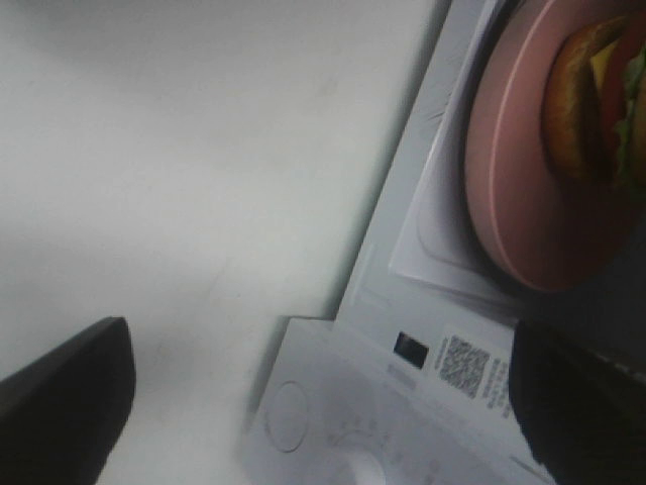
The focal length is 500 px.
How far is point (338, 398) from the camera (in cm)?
25.8
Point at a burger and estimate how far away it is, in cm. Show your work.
Position in the image: (593, 121)
Edges: (594, 24), (594, 181)
Span in pixels = 181 - 24 = 157 px
Real span: about 9.6 cm
Distance = focal length * real span / span in pixels = 500 * 9.6 / 157 = 30.6 cm
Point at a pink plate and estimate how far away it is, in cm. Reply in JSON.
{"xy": [550, 229], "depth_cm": 35.5}
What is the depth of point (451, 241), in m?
0.323
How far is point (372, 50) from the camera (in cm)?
31.2
